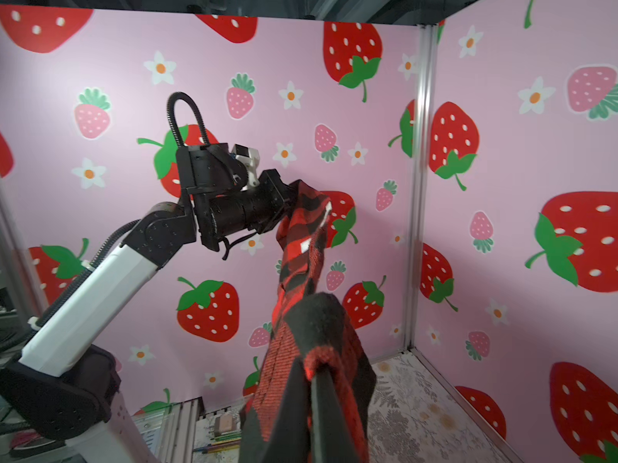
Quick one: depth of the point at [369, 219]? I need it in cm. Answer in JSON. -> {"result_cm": 80.9}
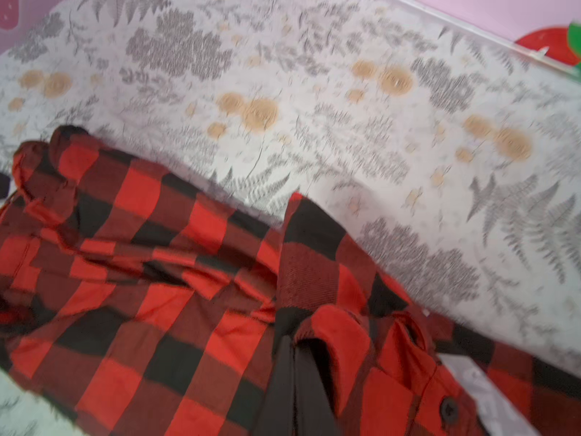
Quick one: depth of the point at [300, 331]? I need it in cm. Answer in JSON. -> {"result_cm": 10.1}
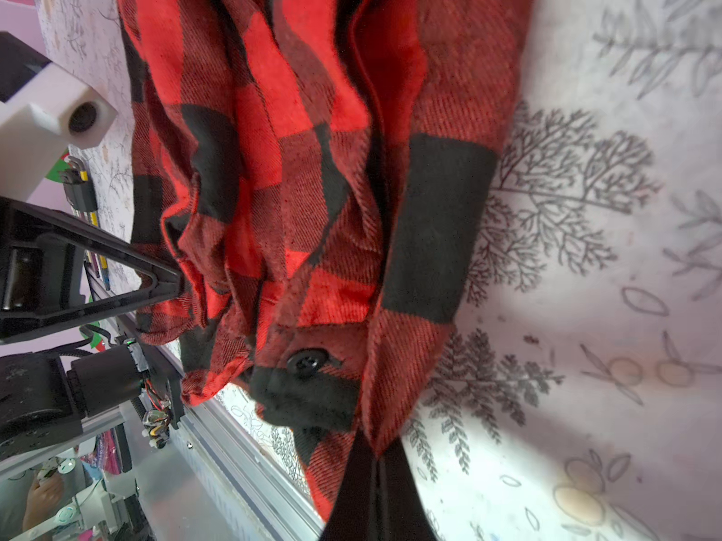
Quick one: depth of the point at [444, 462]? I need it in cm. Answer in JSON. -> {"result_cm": 11.8}
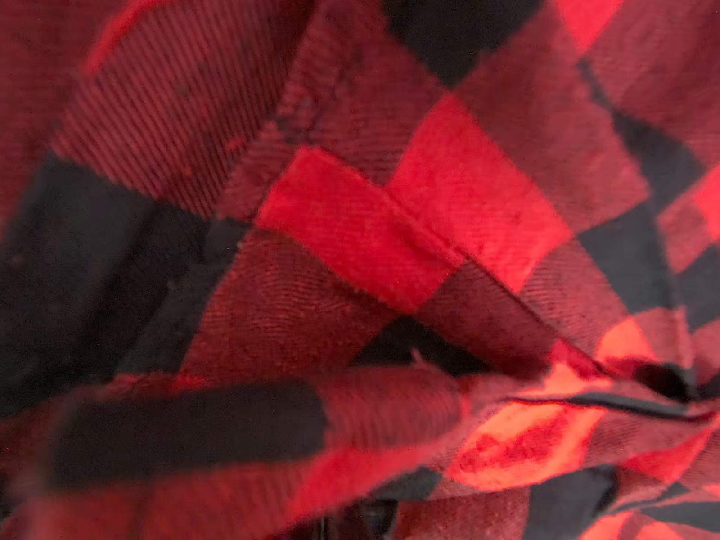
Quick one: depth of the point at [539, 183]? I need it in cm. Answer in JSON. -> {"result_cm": 7.2}
